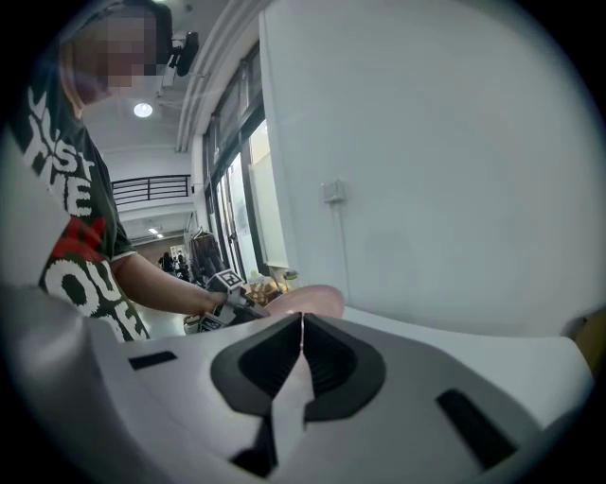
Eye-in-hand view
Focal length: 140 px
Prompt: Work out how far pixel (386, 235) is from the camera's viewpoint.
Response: 473 millimeters

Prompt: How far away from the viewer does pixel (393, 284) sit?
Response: 476 millimeters

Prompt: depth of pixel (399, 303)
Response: 466 millimeters

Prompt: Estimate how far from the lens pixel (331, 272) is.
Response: 670 millimeters

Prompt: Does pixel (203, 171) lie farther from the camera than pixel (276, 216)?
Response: yes

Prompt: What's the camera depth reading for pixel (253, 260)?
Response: 1902 millimeters

